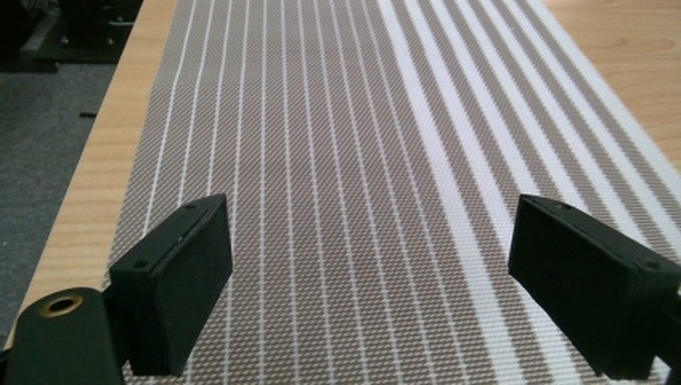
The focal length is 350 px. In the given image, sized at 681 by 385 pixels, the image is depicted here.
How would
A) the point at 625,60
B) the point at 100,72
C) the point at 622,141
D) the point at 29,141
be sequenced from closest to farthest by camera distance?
the point at 622,141
the point at 625,60
the point at 29,141
the point at 100,72

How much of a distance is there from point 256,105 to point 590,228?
172 mm

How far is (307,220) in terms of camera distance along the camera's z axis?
162 mm

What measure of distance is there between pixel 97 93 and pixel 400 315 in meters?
1.222

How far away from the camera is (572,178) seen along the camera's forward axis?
192mm

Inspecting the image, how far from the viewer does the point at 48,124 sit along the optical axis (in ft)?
3.142

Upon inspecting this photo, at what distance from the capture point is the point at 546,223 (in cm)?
8.3

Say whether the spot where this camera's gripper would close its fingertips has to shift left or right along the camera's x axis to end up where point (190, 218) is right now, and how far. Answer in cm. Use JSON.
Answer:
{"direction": "left", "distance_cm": 4.4}

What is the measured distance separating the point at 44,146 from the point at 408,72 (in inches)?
42.51

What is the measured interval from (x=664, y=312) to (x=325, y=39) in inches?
9.08

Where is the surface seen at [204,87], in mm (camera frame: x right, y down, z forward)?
(-80, -62, 203)

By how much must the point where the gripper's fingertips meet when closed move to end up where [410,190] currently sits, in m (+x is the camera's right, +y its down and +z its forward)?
(0.026, -0.009, 0.064)

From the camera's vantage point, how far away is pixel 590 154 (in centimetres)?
20.4

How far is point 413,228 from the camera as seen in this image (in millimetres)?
165

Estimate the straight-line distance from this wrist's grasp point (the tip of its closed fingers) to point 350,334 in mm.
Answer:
54

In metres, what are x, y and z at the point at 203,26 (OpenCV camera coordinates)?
(-0.094, -0.113, 0.236)

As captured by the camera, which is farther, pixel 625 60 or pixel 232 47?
pixel 625 60

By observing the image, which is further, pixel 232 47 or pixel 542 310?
pixel 232 47

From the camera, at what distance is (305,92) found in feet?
0.687

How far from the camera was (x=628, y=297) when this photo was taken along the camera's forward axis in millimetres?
62

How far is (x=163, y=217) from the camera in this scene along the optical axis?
156 millimetres

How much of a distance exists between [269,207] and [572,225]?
12.2 cm

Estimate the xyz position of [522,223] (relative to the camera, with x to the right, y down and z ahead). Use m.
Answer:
(0.048, 0.008, 0.092)

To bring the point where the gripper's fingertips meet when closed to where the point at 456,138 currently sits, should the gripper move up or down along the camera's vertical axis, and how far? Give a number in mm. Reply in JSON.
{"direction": "up", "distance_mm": 39}

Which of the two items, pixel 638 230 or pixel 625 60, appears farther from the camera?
pixel 625 60

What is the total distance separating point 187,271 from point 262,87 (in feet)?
0.521

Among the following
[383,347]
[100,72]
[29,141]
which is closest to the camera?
[383,347]
